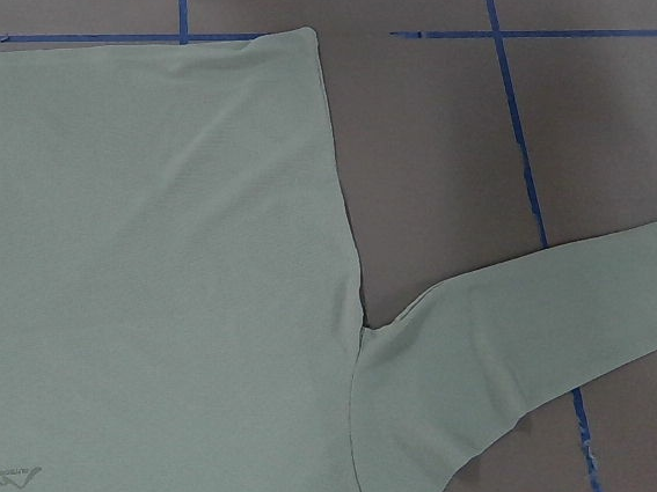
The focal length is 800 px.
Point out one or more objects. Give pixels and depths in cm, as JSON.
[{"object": "olive green long-sleeve shirt", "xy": [132, 369], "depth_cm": 81.6}]
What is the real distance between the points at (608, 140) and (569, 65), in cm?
11.4
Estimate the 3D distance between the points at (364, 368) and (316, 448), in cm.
9.4
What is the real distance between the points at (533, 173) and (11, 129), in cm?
61.3
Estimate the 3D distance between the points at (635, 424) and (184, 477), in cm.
46.2
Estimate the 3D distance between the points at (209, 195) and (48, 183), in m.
0.182
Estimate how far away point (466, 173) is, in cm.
93.5
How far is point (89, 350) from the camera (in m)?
0.819
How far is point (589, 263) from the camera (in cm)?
89.0
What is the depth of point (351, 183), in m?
0.921
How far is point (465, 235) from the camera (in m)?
0.899
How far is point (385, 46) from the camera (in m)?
1.010
